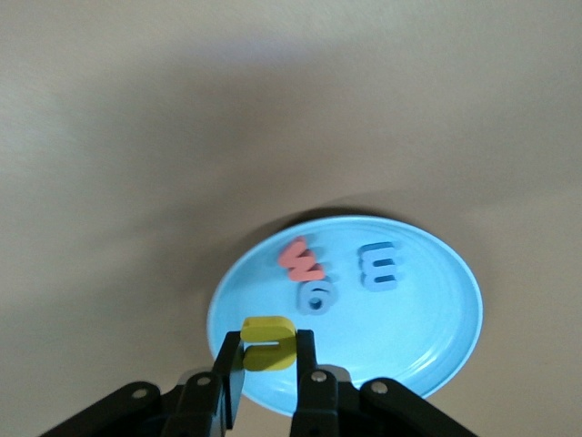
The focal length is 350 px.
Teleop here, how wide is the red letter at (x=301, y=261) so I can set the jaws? Around 2.2 cm, I'd say.
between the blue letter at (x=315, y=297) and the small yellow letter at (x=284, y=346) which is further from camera It's the blue letter.
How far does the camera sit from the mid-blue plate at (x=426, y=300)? Estimated at 26.5 cm.
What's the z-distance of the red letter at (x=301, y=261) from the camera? The red letter at (x=301, y=261) sits about 24.3 cm away.
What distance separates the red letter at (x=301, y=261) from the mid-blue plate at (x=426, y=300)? 10.3 cm
